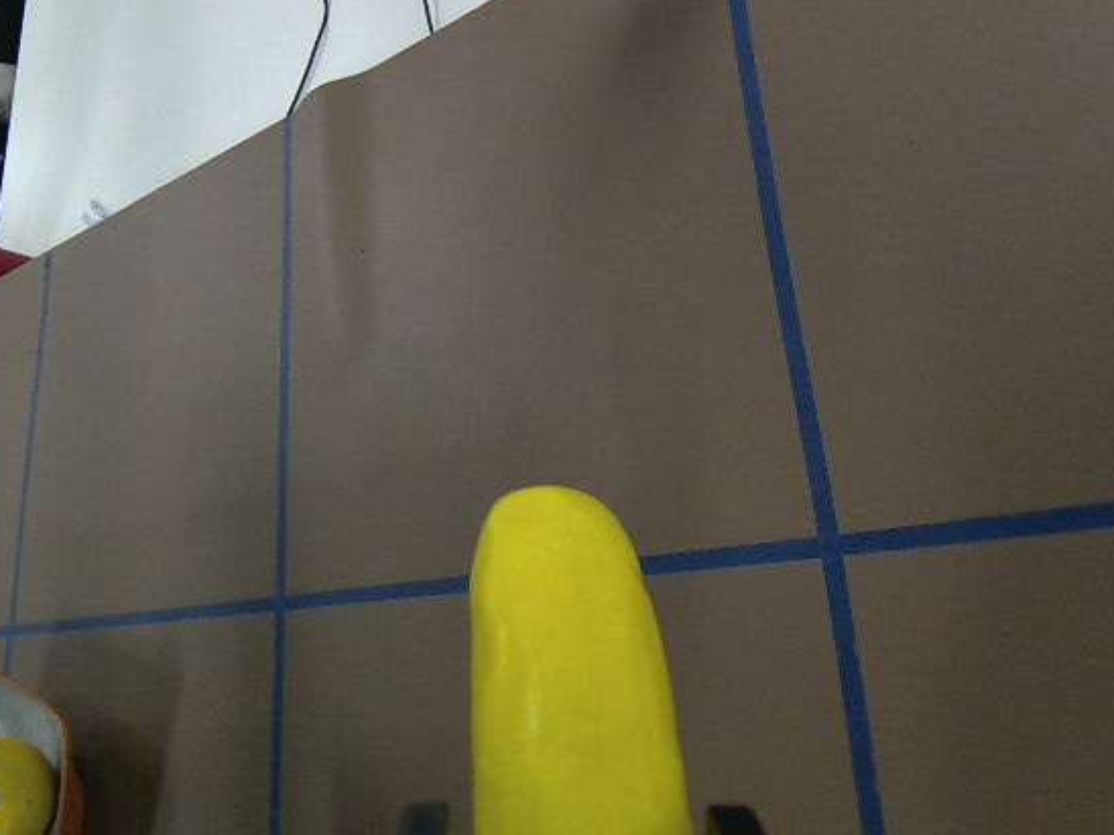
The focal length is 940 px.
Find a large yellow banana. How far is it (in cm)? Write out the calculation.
Position in the image: (572, 703)
Endpoints: (472, 664), (663, 659)
Size in the image = sqrt((663 - 472)**2 + (664 - 659)**2) = 191 px
Physical size ~ 3.4 cm
Depth = focal length * physical size / size in the image = 940 * 3.4 / 191 = 16.7 cm
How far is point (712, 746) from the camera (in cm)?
46.0
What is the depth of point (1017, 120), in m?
0.43
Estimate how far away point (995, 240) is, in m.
0.43
